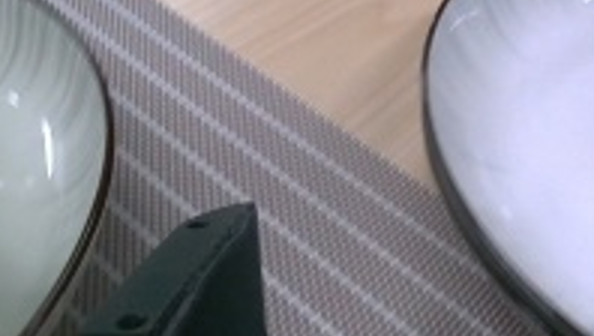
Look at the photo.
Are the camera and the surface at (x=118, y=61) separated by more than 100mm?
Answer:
Yes
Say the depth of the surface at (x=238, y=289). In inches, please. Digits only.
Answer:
3.5
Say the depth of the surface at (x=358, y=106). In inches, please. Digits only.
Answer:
8.2
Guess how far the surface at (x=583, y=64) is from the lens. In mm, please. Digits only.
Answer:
193
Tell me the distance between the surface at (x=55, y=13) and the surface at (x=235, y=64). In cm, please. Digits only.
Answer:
5.5
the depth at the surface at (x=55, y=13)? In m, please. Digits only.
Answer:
0.195
